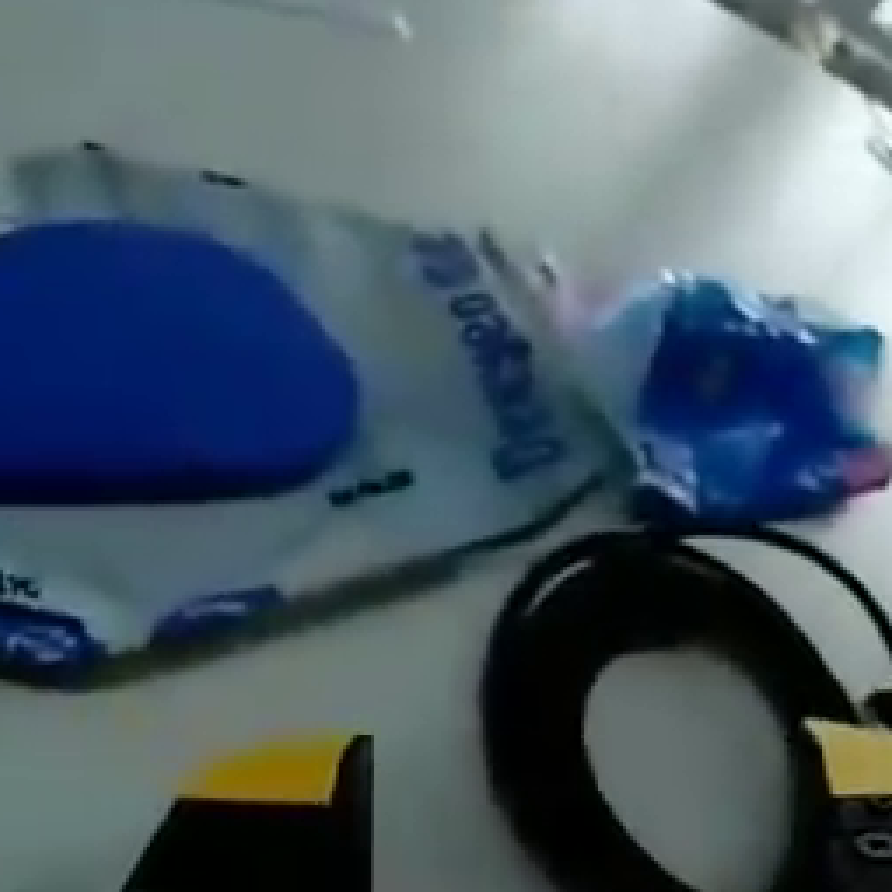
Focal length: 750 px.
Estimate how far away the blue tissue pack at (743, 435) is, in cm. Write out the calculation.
Physical size: about 7.4 cm
Edges: (724, 284), (754, 523)
Apparent size = sqrt((754 - 724)^2 + (523 - 284)^2) = 241 px
Depth = focal length * physical size / apparent size = 750 * 7.4 / 241 = 23.0 cm
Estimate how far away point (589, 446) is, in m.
0.176
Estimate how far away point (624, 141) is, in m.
0.380
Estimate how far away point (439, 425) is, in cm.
17.3
